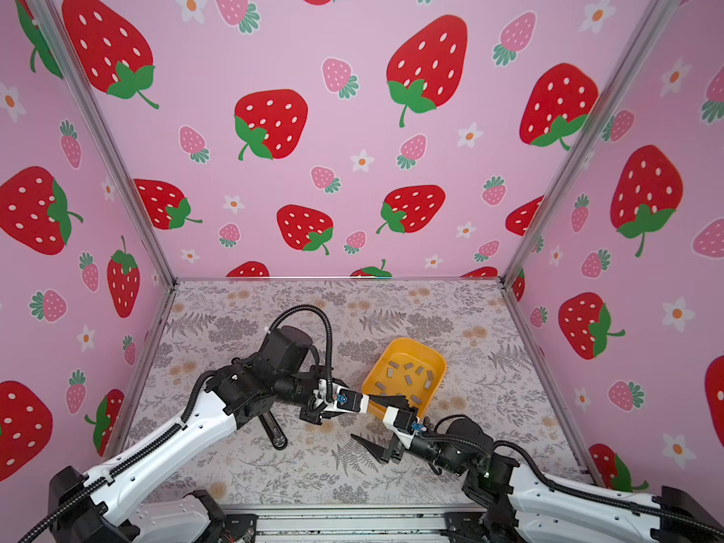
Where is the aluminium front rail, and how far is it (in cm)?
(410, 542), 74.7 cm
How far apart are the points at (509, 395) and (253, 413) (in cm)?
75.8
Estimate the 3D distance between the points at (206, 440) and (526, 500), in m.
0.496
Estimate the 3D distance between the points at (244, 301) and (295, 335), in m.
0.653
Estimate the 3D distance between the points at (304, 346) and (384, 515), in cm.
48.6
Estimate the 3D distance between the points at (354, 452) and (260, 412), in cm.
42.2
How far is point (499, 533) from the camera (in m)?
0.649
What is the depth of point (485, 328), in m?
1.110
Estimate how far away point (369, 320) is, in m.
1.127
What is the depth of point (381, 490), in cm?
81.4
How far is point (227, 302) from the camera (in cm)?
118.0
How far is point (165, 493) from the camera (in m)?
0.810
